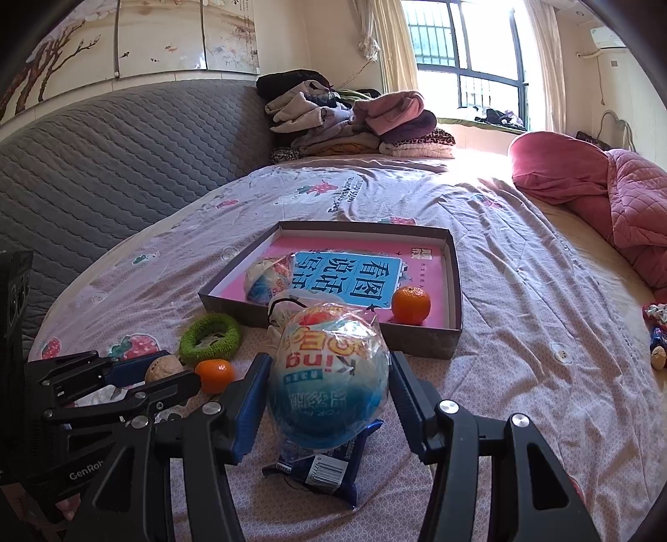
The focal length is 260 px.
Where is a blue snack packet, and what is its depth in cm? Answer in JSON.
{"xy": [329, 473], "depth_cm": 13.3}
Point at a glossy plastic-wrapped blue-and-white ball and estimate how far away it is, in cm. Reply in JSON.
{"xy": [329, 369], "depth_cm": 9.0}
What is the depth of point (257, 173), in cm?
95.3
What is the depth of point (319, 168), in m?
0.87
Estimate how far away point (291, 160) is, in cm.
123.7
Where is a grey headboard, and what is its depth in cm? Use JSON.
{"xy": [209, 138], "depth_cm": 88.6}
